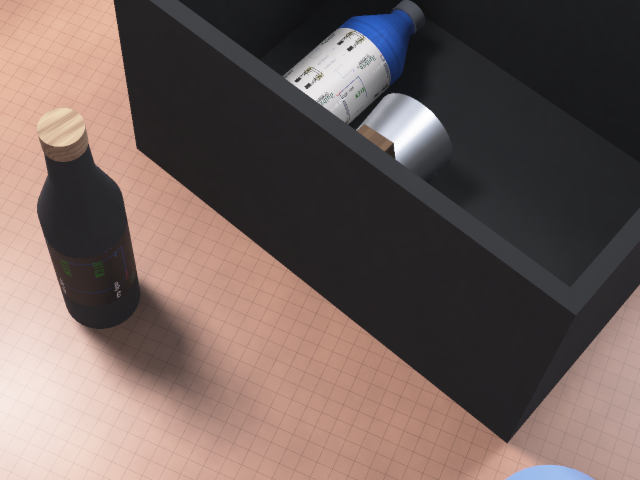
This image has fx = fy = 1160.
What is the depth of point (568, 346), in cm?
78.7
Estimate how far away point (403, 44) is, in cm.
101.0
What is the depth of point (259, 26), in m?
1.015
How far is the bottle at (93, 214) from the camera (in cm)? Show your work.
Real size ~ 5.8 cm
Opposite edges: (42, 228), (124, 207)
Size in the image = sqrt((124 - 42)**2 + (228 - 207)**2) = 85 px
Distance = focal length * real size / size in the image = 1160 * 5.8 / 85 = 79.2 cm
